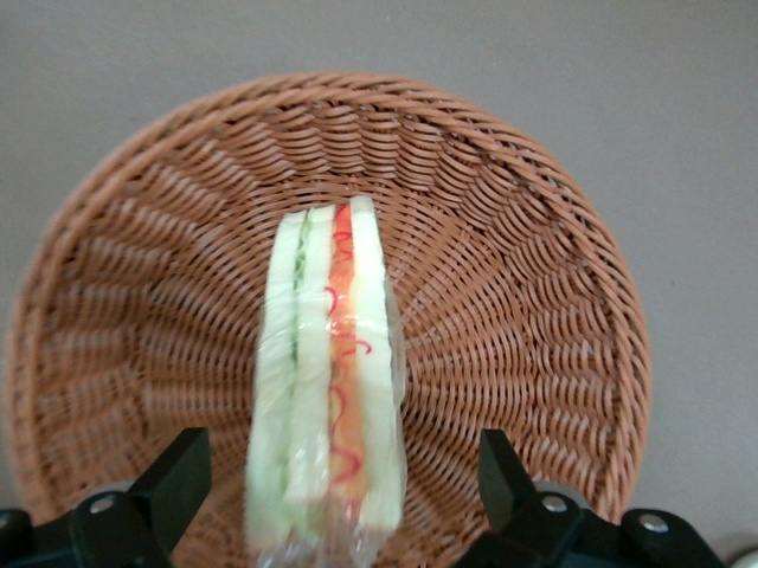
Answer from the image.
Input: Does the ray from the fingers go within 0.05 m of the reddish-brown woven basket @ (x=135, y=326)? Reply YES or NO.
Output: NO.
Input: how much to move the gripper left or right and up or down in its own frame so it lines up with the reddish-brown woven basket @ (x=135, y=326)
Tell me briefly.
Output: You'd move 11.7 cm to the left and 2.0 cm up.
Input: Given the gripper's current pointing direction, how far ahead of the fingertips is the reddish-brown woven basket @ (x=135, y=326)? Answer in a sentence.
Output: The forward offset of the reddish-brown woven basket @ (x=135, y=326) from the gripper's fingertips along the approach axis is 8.3 cm.
